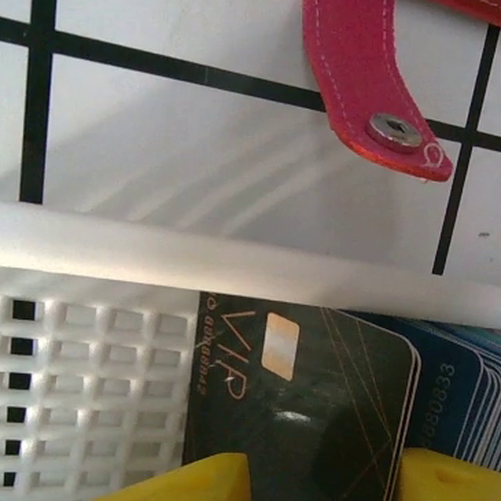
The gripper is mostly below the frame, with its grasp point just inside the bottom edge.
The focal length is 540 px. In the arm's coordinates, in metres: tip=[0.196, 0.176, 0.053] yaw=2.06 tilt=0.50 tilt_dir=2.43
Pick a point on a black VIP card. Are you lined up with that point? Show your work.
Black VIP card: at (301, 389)
Going straight down, the gripper lands at: (320, 479)
Offset right in the image ≈ 0.000 m
Offset up in the image ≈ 0.015 m
Image right, in the arm's axes = (cos(yaw), sin(yaw)) = (cos(2.06), sin(2.06)) = (-0.470, 0.883)
Image up, in the arm's axes = (-sin(yaw), cos(yaw)) = (-0.883, -0.470)
Move = offset right * image right + offset up * image up = 0.000 * (-0.470, 0.883) + 0.015 * (-0.883, -0.470) = (-0.013, -0.007) m
Target = tip + move = (0.196, 0.176) + (-0.013, -0.007) = (0.183, 0.169) m
Distance to move = sqrt((-0.013)^2 + (-0.007)^2) = 0.015 m
Lined up (within 0.02 m)? 0.015 < 0.02, so yes
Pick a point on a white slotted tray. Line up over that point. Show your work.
White slotted tray: at (11, 416)
Going straight down, the gripper lands at: (320, 479)
Offset right in the image ≈ -0.048 m
Offset up in the image ≈ 0.003 m
Image right, in the arm's axes = (cos(yaw), sin(yaw)) = (cos(2.06), sin(2.06)) = (-0.470, 0.883)
Image up, in the arm's axes = (-sin(yaw), cos(yaw)) = (-0.883, -0.470)
Move = offset right * image right + offset up * image up = -0.048 * (-0.470, 0.883) + 0.003 * (-0.883, -0.470) = (0.020, -0.044) m
Target = tip + move = (0.196, 0.176) + (0.020, -0.044) = (0.216, 0.132) m
Distance to move = sqrt(0.020^2 + (-0.044)^2) = 0.048 m
Already lined up (within 0.02 m)? 0.048 >= 0.02, so no
